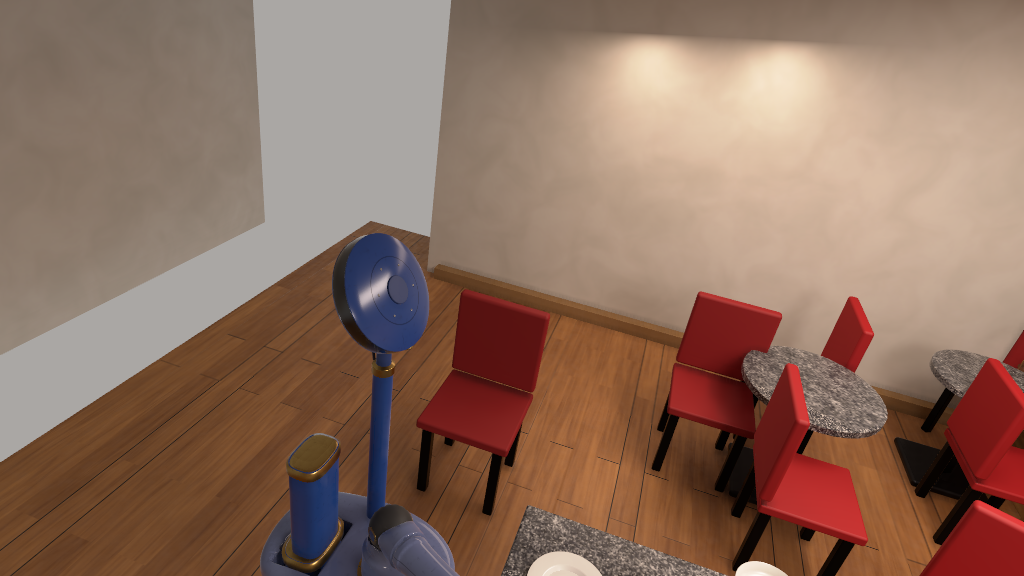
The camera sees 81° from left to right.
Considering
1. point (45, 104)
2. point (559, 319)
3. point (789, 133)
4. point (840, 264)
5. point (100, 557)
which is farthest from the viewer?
point (559, 319)

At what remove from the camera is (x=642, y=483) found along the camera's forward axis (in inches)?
132.02

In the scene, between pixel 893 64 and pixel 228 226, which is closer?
pixel 893 64

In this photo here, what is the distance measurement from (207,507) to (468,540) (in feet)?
4.041

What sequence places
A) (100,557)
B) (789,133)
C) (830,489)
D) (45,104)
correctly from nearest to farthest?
(100,557)
(830,489)
(45,104)
(789,133)

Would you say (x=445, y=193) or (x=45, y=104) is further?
(x=445, y=193)

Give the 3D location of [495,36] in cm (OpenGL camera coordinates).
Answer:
(-11.4, 174.2, -415.9)

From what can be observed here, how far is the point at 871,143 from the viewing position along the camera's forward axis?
3.752 m

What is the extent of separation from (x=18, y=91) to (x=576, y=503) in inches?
145.05

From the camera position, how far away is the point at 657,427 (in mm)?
3770

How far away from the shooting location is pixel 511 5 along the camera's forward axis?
404.2 centimetres

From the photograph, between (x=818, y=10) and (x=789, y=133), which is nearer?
(x=818, y=10)

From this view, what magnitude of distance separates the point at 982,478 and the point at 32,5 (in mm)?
5458

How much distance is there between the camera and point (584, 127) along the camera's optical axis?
4240mm

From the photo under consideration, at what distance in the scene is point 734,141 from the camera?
3.985 m

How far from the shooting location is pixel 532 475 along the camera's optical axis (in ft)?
10.776

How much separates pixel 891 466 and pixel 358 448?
129.49 inches

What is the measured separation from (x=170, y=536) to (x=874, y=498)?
374.1 cm

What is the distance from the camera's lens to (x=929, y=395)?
14.155 ft

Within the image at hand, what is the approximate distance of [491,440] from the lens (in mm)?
2790

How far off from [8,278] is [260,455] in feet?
6.016

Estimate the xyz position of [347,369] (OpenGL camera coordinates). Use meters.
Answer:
(-1.053, -0.522, -3.844)

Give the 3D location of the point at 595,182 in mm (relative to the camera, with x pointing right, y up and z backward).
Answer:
(610, 771, -4385)
